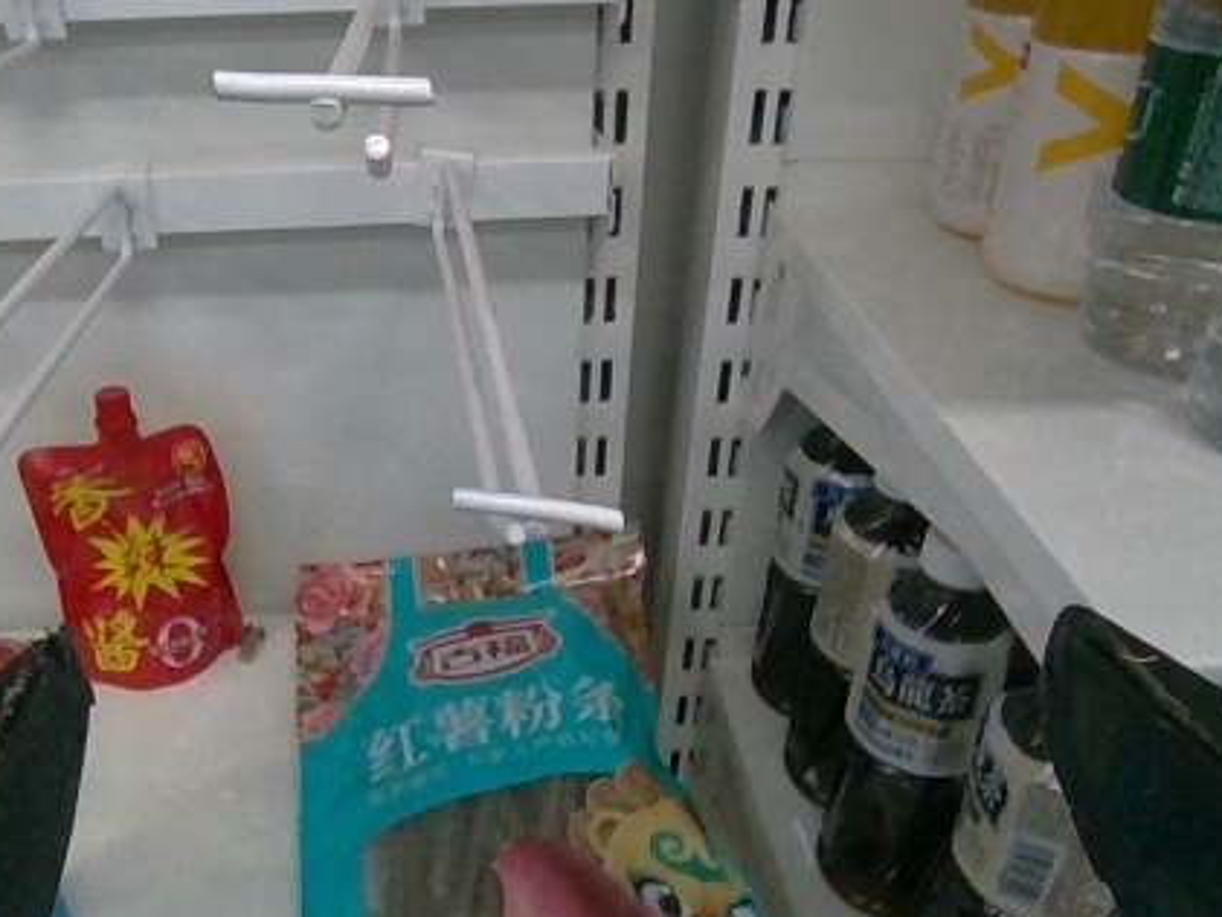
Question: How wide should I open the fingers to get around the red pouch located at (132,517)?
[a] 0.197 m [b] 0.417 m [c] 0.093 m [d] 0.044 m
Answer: c

